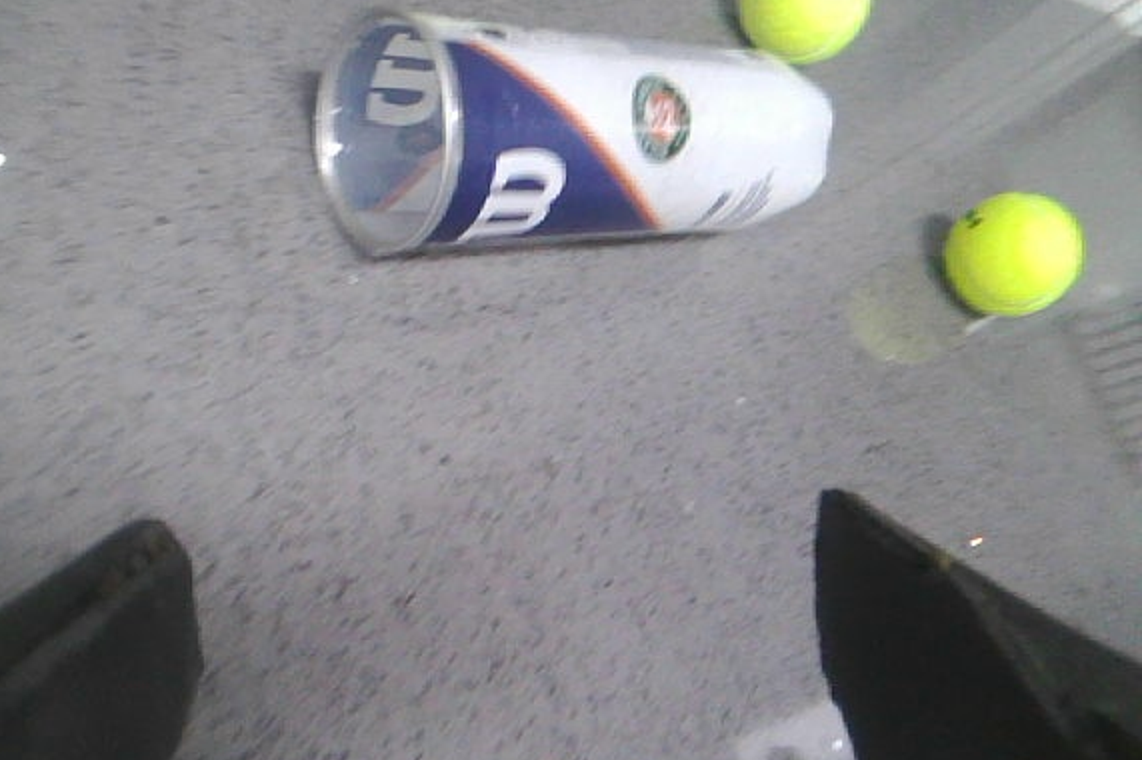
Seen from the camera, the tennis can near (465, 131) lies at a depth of 11.0 inches.
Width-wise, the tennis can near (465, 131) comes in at 2.6 inches.
